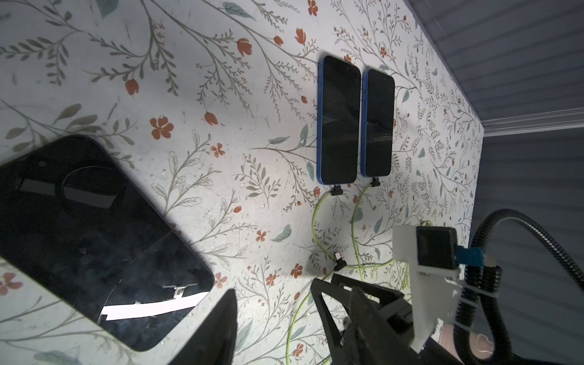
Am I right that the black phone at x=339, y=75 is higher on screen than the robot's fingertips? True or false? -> True.
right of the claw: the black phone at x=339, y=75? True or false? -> True.
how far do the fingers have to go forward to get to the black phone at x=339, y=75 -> 22.3 cm.
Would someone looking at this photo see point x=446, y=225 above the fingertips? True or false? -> True.
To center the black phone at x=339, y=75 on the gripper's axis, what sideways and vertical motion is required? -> Right by 6.0 cm, then up by 8.4 cm.
